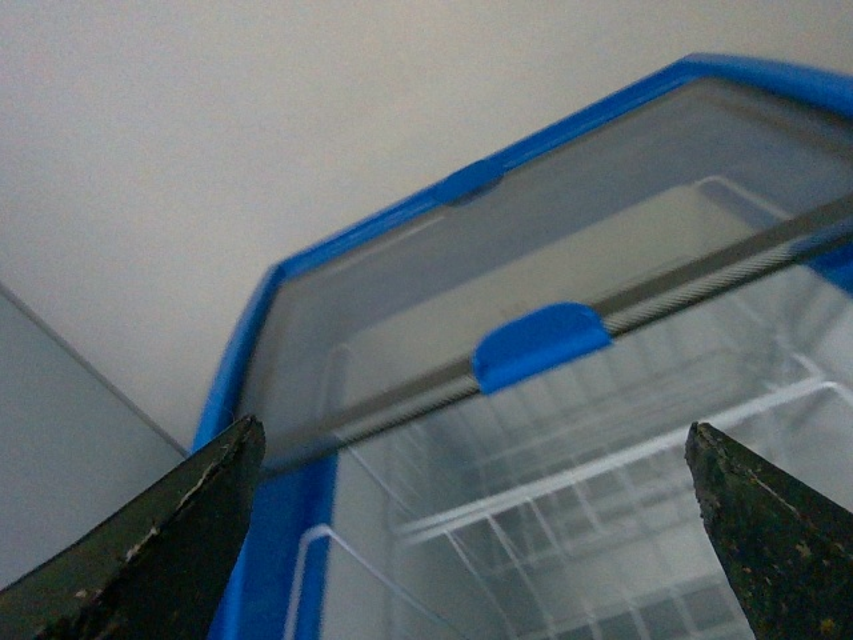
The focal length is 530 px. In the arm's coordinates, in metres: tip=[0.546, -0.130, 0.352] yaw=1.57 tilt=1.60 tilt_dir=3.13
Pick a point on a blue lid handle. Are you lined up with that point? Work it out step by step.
Blue lid handle: pixel (540, 344)
Going straight down, the gripper lands: below the picture
Gap right in the picture ≈ 0.015 m
Gap up in the picture ≈ 0.178 m
Picture right, in the arm's axes = (cos(yaw), sin(yaw)) = (cos(1.57), sin(1.57)) = (0.001, 1.000)
Picture up, in the arm's axes = (-sin(yaw), cos(yaw)) = (-1.000, 0.001)
Move = gap right × picture right + gap up × picture up = 0.015 × (0.001, 1.000) + 0.178 × (-1.000, 0.001) = (-0.178, 0.015) m
Goal = tip + move = (0.546, -0.130) + (-0.178, 0.015) = (0.368, -0.115) m
Length of the move = √((-0.178)² + 0.015²) = 0.179 m
Lined up (within 0.02 m)? 0.179 ≥ 0.02, so no
